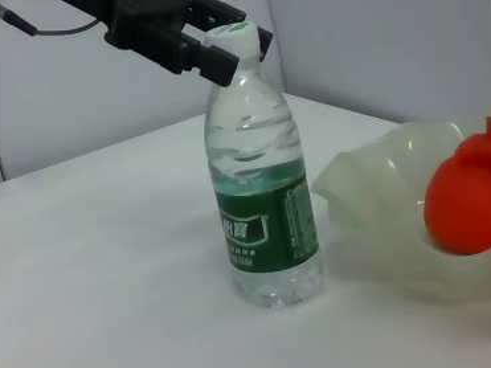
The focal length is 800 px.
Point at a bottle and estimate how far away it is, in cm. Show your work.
Pixel: (253, 147)
Opposite edges: (231, 26), (282, 306)
Apparent span = √((282 − 231)² + (306 − 26)²) = 285 px
Real span ≈ 18.1 cm
Distance = focal length × real span ÷ apparent span = 800 × 18.1 ÷ 285 = 50.8 cm
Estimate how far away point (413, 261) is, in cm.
48.0
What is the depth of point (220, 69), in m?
0.456
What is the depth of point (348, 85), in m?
0.882
